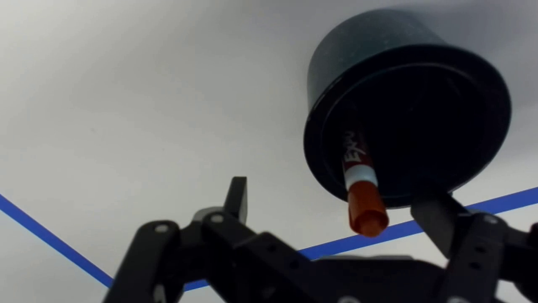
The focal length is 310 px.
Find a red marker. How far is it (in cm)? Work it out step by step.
Position in the image: (362, 202)
Endpoints: (346, 188), (377, 180)
Size in the image = sqrt((377 - 346)**2 + (188 - 180)**2) = 32 px
Actual size ~ 1.7 cm
Distance = focal length * actual size / size in the image = 310 * 1.7 / 32 = 16.5 cm
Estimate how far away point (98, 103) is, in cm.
26.9
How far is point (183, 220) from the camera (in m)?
0.354
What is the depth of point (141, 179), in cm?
32.0
